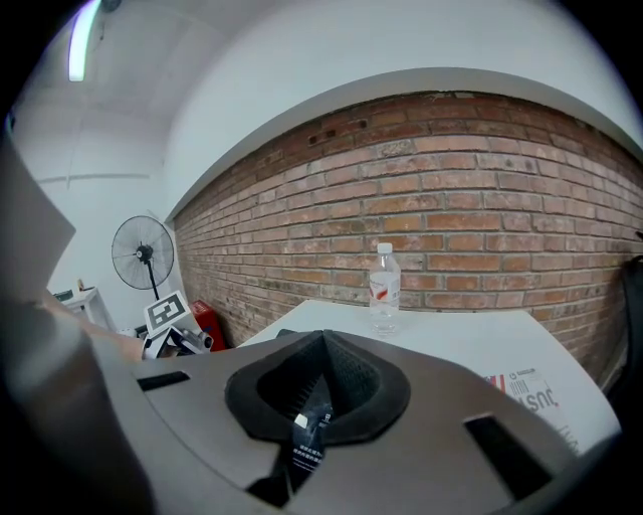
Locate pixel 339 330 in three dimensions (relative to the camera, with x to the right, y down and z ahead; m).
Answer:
(0.047, 0.205, 0.398)

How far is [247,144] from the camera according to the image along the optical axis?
533 mm

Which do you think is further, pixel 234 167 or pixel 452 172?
pixel 234 167

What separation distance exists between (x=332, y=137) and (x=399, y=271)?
507 millimetres

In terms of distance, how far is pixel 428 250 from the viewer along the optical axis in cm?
39.2

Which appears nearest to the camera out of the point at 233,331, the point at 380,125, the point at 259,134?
the point at 380,125

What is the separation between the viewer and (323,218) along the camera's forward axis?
1.759 feet

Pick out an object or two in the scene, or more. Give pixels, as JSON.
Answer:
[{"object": "fan", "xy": [144, 250]}]

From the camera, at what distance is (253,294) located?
0.819 metres

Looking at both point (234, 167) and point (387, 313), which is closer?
point (387, 313)

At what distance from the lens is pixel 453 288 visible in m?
0.367

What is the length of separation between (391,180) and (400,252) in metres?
0.222

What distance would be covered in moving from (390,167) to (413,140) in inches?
4.58

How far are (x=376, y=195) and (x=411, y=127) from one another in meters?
0.254

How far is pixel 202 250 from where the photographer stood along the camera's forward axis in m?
1.126

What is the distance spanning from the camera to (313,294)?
0.609 metres

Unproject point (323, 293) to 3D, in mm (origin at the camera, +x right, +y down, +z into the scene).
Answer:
(3, 142, 586)

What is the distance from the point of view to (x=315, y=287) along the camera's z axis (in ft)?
1.961
